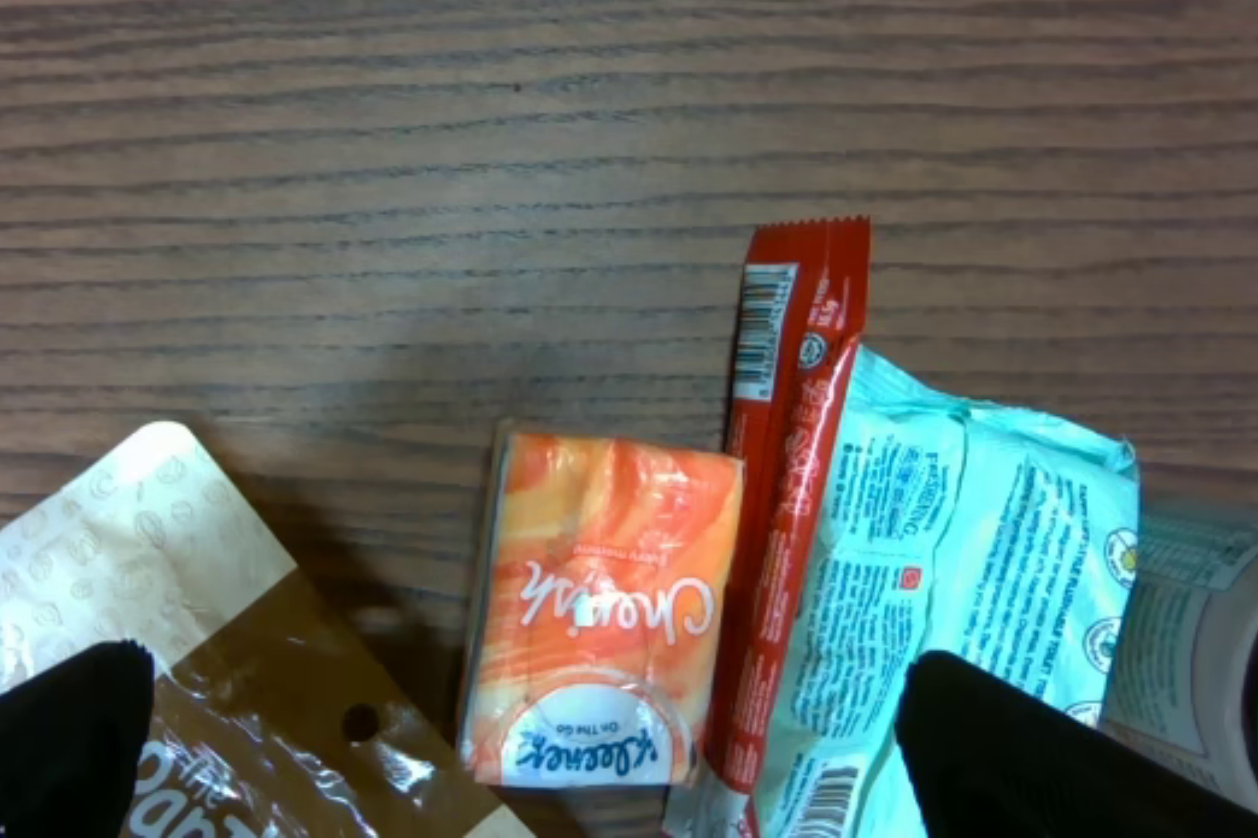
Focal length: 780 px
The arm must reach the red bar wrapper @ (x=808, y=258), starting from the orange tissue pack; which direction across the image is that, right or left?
Right.
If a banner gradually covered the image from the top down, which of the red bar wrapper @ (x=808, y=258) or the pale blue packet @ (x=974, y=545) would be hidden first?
The red bar wrapper.
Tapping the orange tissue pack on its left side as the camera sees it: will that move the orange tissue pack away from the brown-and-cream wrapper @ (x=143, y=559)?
Yes.
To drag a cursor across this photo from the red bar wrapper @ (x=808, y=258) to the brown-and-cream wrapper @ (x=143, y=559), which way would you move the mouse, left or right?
Left.
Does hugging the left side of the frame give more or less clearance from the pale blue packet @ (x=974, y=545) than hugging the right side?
More.
